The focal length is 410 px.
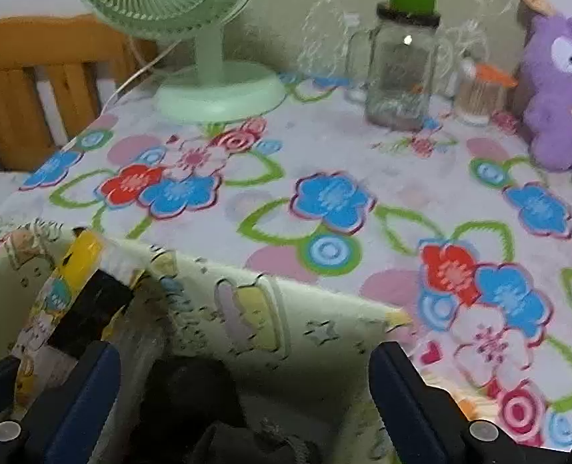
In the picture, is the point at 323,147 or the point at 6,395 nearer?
the point at 6,395

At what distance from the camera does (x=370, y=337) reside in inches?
6.24

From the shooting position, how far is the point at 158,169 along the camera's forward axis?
393 mm

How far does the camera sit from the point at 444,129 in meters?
0.47

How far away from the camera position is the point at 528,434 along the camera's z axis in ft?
0.66

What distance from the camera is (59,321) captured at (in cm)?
12.2

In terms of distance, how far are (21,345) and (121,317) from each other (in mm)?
40

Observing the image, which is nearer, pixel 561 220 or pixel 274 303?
pixel 274 303

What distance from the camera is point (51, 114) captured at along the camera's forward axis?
72.4 centimetres

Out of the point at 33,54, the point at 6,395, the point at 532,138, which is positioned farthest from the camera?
the point at 33,54

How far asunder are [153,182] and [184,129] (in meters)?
0.10

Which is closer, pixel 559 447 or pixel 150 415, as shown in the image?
pixel 150 415

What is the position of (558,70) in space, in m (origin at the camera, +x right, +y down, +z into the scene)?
(0.331, -0.192, 0.386)

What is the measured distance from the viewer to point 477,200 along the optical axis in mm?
366

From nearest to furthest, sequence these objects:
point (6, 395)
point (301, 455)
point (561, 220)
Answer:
point (6, 395)
point (301, 455)
point (561, 220)

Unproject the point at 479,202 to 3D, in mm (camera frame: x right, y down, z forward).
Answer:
(187, -29, 364)

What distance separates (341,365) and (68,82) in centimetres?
71.2

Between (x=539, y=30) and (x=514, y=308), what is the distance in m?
0.37

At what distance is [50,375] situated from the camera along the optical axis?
0.12 meters

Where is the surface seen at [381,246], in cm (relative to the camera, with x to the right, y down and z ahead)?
(7.5, 1.1, 31.7)

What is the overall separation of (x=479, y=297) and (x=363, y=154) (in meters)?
0.20

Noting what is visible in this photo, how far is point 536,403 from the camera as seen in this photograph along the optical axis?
8.45 inches

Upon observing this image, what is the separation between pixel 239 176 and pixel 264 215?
63mm
